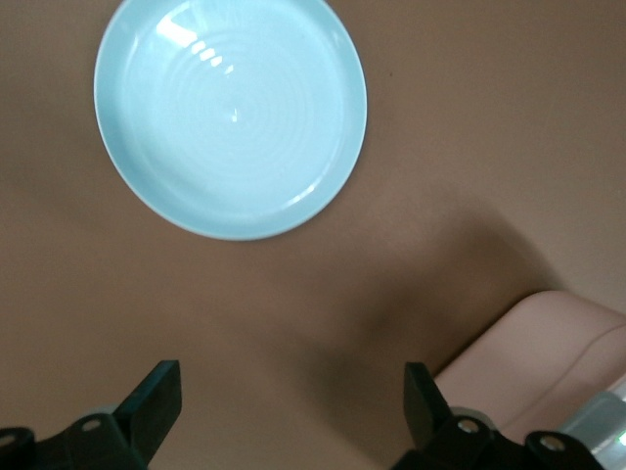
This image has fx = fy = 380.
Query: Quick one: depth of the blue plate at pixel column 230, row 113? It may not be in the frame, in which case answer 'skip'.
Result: It's about 0.276 m away.
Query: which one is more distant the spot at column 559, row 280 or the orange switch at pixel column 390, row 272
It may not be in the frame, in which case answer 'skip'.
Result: skip
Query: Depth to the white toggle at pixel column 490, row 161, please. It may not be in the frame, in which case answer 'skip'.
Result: skip
